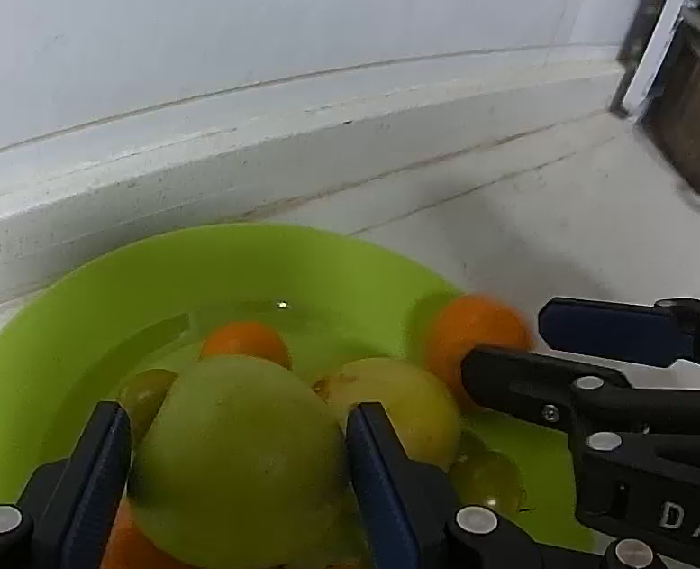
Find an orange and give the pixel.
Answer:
(477,339)

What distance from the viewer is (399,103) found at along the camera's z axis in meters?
0.277

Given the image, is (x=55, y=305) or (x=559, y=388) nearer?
(x=559, y=388)

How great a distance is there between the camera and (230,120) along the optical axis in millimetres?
226

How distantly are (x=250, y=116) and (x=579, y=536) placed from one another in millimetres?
213

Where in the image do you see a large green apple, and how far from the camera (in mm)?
[239, 473], 96 mm

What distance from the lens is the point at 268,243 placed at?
0.226 metres

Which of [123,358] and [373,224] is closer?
[123,358]

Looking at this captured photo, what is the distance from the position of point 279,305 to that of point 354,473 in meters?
0.115

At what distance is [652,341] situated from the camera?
0.534ft

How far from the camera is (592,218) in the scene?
1.100 feet

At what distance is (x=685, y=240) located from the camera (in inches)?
13.91

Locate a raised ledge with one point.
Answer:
[63, 222]

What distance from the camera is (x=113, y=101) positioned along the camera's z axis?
0.616 ft

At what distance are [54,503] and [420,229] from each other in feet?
0.776

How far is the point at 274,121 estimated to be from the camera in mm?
238

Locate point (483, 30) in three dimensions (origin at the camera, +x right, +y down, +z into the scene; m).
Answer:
(0.084, -0.146, 0.297)

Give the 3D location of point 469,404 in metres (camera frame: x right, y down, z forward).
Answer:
(0.043, 0.042, 0.190)

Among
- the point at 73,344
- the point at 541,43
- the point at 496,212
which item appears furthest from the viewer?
the point at 541,43

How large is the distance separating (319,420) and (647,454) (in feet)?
0.217

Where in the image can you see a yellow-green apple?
(402, 410)
